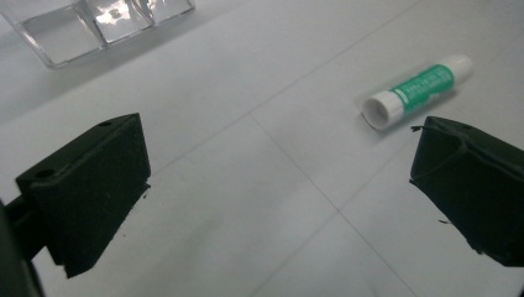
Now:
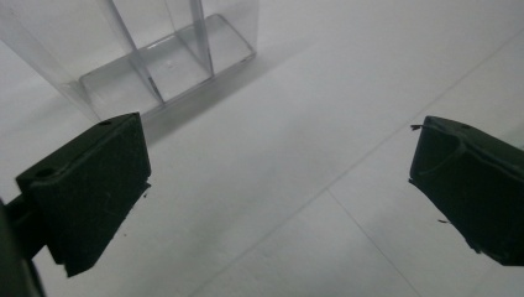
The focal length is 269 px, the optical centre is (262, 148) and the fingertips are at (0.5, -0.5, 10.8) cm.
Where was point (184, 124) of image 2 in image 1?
[125, 62]
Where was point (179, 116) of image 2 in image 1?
[121, 57]
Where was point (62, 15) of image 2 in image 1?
out of view
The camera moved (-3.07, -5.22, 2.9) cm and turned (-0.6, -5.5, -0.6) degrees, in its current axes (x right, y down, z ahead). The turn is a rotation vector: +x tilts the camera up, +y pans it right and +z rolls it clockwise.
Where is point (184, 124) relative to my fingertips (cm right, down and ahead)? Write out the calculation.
Match in image 1: (125, 62)
Lens distortion: small
Corrected for the turn = (125, 62) rotated by (0.6, 5.5, 0.6) degrees = (157, 61)
Disparity in y = 61 - 124 = -63 px
Pixels from centre = 61 - 148 = -87 px
Depth = (focal length * move down - pixels from centre * move ahead) / disparity = (269 * (-5.22) - (-87) * 2.9) / (-63) = (-1404.18 - (-252.3)) / (-63) = -1151.88 / (-63) = 18.3 cm
Right of the camera = (x - centre x) * depth / focal length = (184 - 262) * 18.3 / 269 = -5.3 cm
Down from the camera = (y - centre y) * depth / focal length = (124 - 148) * 18.3 / 269 = -1.6 cm
Offset = (right, down, depth) - fingertips = (-5.3, -1.6, 18.3) - (0.5, -0.5, 10.8) = (-5.8, -1.1, 7.5) cm
Would closing now pinch that exact spot? no
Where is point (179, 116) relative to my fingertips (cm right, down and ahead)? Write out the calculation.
Match in image 1: (121, 57)
Lens distortion: small
Corrected for the turn = (121, 57) rotated by (0.6, 5.5, 0.6) degrees = (153, 57)
Disparity in y = 57 - 116 = -59 px
Pixels from centre = 57 - 148 = -91 px
Depth = (focal length * move down - pixels from centre * move ahead) / disparity = (269 * (-5.22) - (-91) * 2.9) / (-59) = (-1404.18 - (-263.9)) / (-59) = -1140.28 / (-59) = 19.3 cm
Right of the camera = (x - centre x) * depth / focal length = (179 - 262) * 19.3 / 269 = -6.0 cm
Down from the camera = (y - centre y) * depth / focal length = (116 - 148) * 19.3 / 269 = -2.3 cm
Offset = (right, down, depth) - fingertips = (-6.0, -2.3, 19.3) - (0.5, -0.5, 10.8) = (-6.5, -1.8, 8.5) cm
Would closing now pinch that exact spot? no
